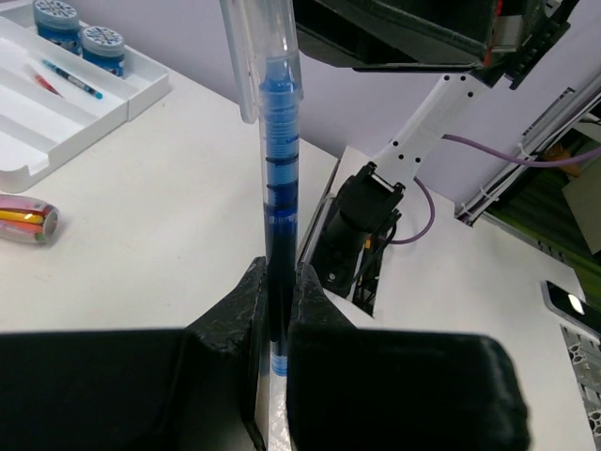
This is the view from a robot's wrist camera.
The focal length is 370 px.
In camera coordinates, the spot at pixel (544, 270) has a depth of 31.3 inches.
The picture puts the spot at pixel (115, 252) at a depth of 17.4 inches.
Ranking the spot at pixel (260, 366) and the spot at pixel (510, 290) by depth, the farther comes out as the spot at pixel (510, 290).
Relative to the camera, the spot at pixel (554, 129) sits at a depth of 25.1 inches.
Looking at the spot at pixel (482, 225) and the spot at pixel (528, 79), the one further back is the spot at pixel (482, 225).
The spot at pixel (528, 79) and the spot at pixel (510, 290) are 15.0 inches apart.
